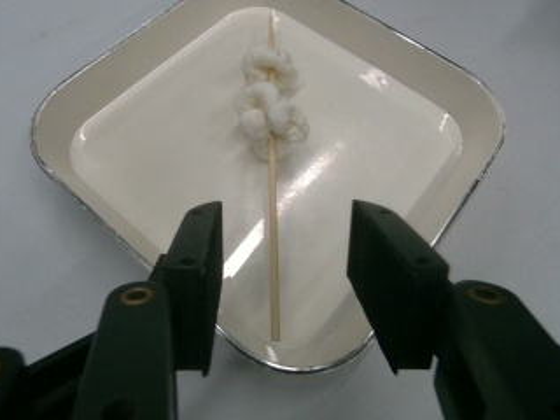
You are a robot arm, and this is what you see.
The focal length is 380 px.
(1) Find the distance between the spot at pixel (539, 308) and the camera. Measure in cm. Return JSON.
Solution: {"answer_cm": 14.9}
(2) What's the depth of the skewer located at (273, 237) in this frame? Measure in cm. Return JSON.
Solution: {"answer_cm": 14.7}
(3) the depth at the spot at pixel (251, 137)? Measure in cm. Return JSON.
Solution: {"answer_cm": 16.2}
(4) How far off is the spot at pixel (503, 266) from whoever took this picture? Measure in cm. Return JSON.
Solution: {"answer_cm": 15.5}
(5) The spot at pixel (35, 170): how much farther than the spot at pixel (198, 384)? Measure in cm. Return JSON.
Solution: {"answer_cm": 2.5}
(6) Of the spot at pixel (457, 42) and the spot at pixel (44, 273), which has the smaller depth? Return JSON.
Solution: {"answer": "spot at pixel (44, 273)"}
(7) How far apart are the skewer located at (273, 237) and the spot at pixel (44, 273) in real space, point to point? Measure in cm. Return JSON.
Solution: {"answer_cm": 8.6}
